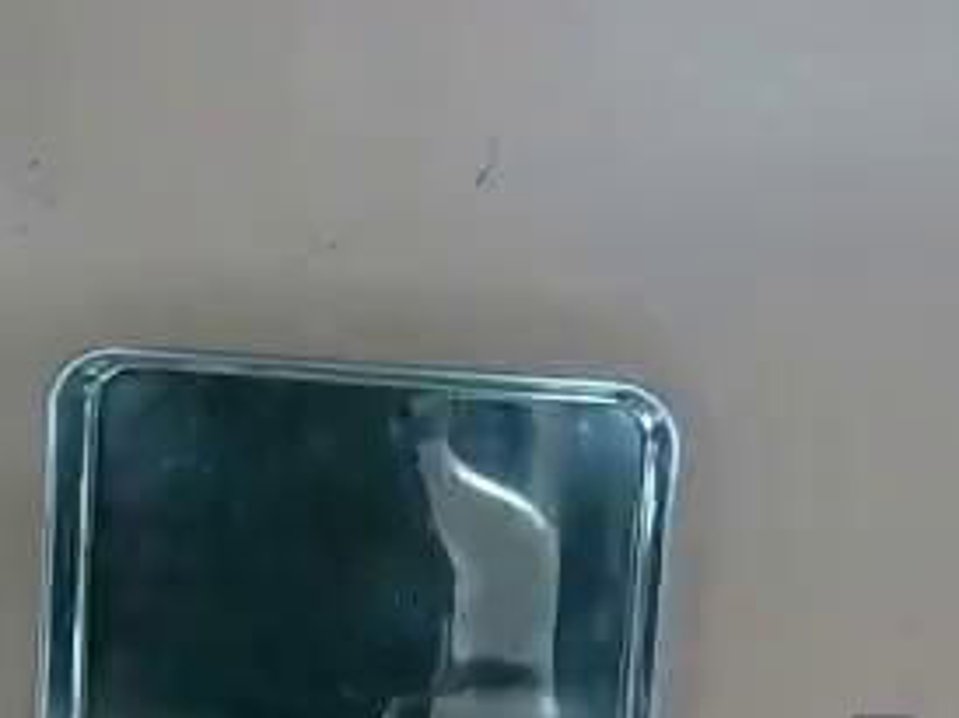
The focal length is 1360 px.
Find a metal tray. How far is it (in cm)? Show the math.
Position in the image: (358, 590)
Endpoints: (45, 576), (656, 619)
Size in the image = √((656 − 45)² + (619 − 576)²) = 613 px
Actual size ≈ 26.3 cm
Depth = focal length × actual size ÷ size in the image = 1360 × 26.3 ÷ 613 = 58.3 cm
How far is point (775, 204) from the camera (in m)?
0.57
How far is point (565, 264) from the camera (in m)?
0.58
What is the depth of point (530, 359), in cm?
58.1
